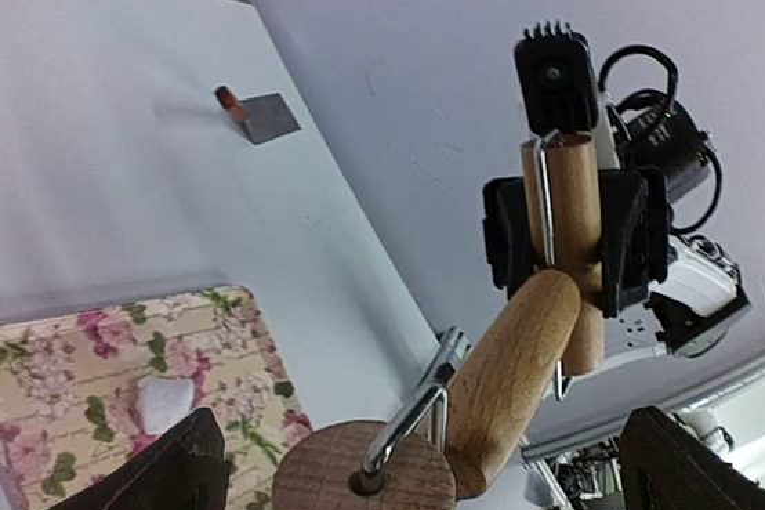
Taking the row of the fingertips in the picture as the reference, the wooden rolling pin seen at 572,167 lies above it.
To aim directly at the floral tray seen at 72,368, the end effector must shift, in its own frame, down.
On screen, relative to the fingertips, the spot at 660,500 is lower.
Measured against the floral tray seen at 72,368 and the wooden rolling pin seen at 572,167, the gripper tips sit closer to the wooden rolling pin.
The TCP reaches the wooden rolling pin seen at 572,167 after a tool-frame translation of 5.3 cm to the right, 2.4 cm up and 9.8 cm forward.
